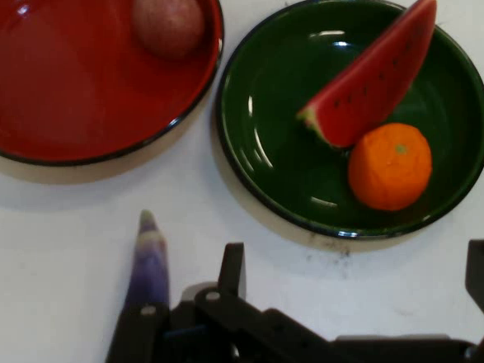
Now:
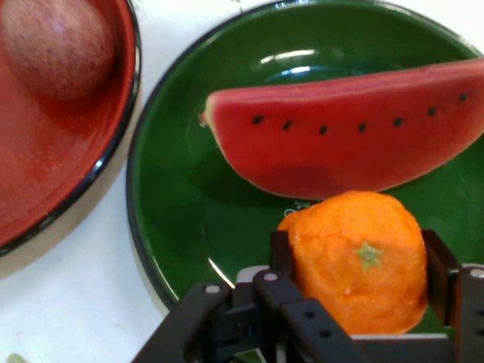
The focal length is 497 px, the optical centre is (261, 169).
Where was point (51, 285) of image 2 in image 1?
[163, 175]
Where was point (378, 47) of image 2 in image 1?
[380, 33]
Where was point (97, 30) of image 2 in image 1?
[197, 12]
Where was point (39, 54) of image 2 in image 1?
[163, 25]
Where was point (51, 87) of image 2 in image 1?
[166, 48]
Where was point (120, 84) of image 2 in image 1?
[210, 48]
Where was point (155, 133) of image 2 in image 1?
[233, 80]
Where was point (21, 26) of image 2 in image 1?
[152, 7]
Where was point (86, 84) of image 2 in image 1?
[188, 47]
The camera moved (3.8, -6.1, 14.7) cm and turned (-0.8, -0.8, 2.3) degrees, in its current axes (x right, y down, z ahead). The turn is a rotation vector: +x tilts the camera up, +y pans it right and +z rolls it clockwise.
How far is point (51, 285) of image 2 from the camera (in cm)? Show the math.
Match in image 1: (163, 175)
Lens distortion: small
Corrected for the turn = (163, 175) rotated by (0.8, 0.8, -2.3) degrees = (170, 172)
Parallax in x = 170 − 51 = 119 px
Pixels from centre = 170 − 261 = -91 px
Depth = (focal length × move right − pixels from centre × move ahead) ÷ parallax = (497 × 3.8 − (-91) × 14.7) ÷ 119 = (1888.6 − (-1337.7)) ÷ 119 = 3226.3 ÷ 119 = 27.1 cm
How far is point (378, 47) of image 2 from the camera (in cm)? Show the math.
Match in image 1: (380, 33)
Lens distortion: small
Corrected for the turn = (380, 33) rotated by (0.8, 0.8, -2.3) degrees = (382, 20)
Parallax in y = 20 − 47 = -27 px
Pixels from centre = 20 − 169 = -149 px
Depth = (focal length × move down − pixels from centre × move ahead) ÷ parallax = (497 × (-6.1) − (-149) × 14.7) ÷ (-27) = (-3031.7 − (-2190.3)) ÷ (-27) = -841.4 ÷ (-27) = 31.2 cm
